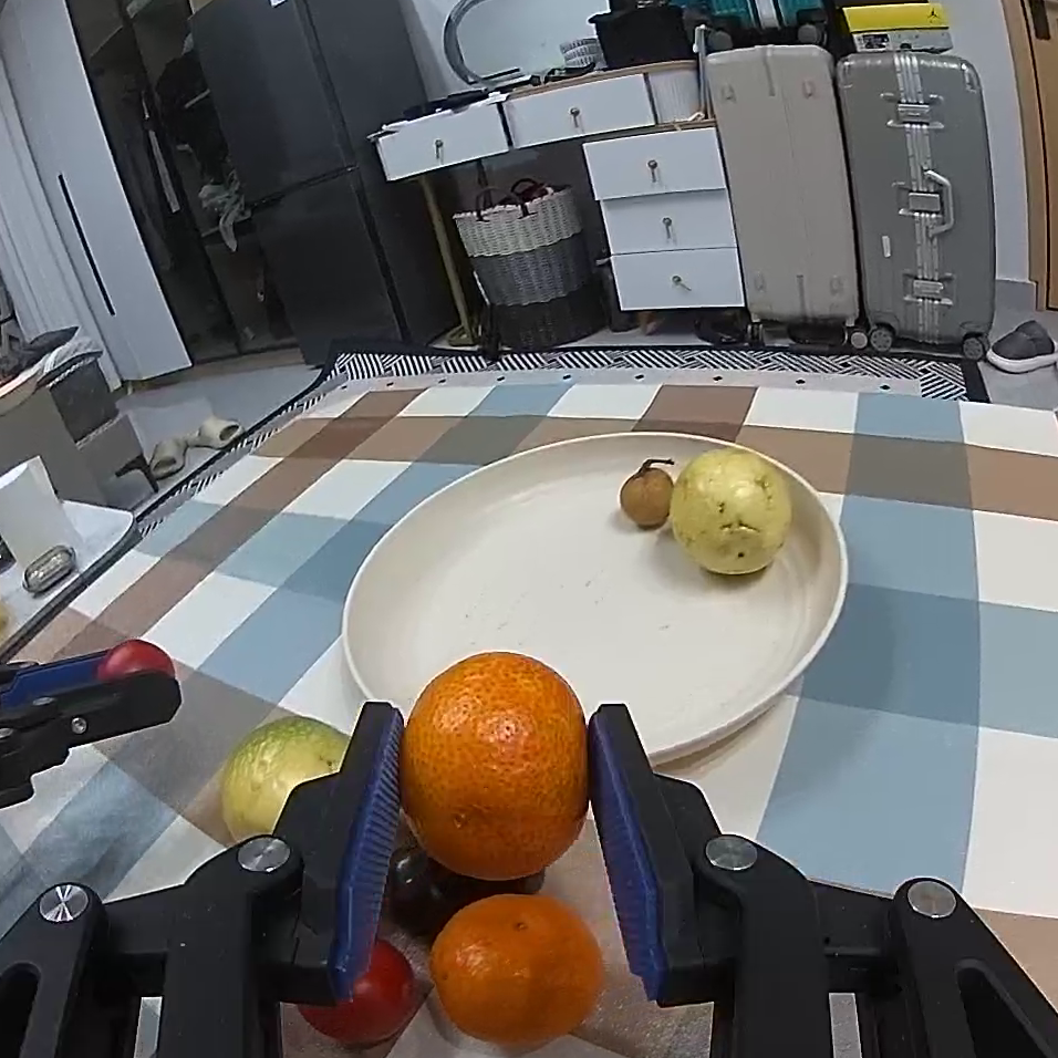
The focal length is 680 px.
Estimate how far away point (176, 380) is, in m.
3.17
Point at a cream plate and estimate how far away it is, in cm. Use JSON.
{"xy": [526, 557], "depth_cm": 31.9}
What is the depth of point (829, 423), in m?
0.35
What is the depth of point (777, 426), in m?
0.37
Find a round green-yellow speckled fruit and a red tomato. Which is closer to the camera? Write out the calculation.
Round green-yellow speckled fruit: pixel (728, 507), depth ≈ 24.4 cm
Red tomato: pixel (384, 1002), depth ≈ 14.6 cm
Depths: 14.6 < 24.4
Closer: red tomato
